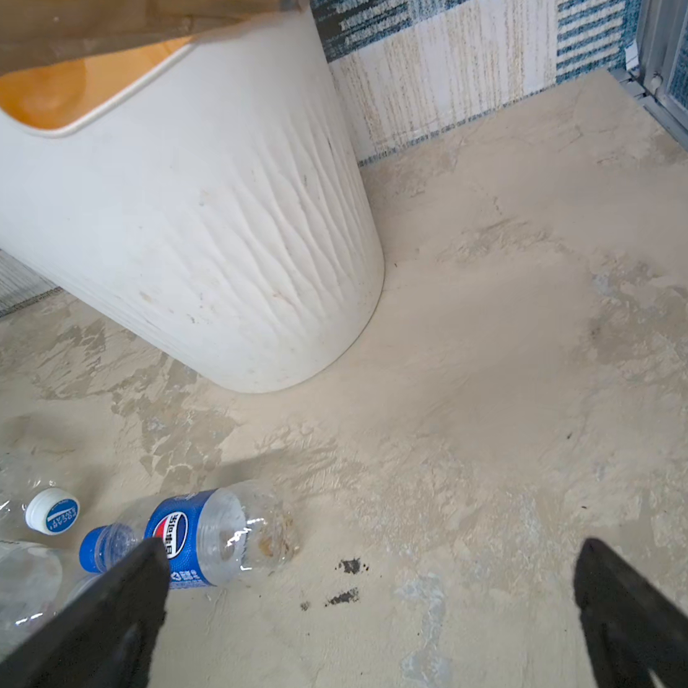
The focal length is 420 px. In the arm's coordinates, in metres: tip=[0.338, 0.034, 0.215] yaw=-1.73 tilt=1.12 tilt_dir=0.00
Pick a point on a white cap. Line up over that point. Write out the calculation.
White cap: at (51, 513)
Spot straight below the gripper: (478, 629)
Offset right in the image ≈ -0.323 m
Offset up in the image ≈ 0.072 m
Image right, in the arm's axes = (cos(yaw), sin(yaw)) = (cos(-1.73), sin(-1.73)) = (-0.159, -0.987)
Image up, in the arm's axes = (-sin(yaw), cos(yaw)) = (0.987, -0.159)
Move = offset right * image right + offset up * image up = -0.323 * (-0.159, -0.987) + 0.072 * (0.987, -0.159) = (0.122, 0.307) m
New position = tip + move = (0.338, 0.034) + (0.122, 0.307) = (0.460, 0.341) m
Distance to move = sqrt(0.122^2 + 0.307^2) = 0.330 m
Lined up to begin with (within 0.02 m)? 0.330 >= 0.02, so no
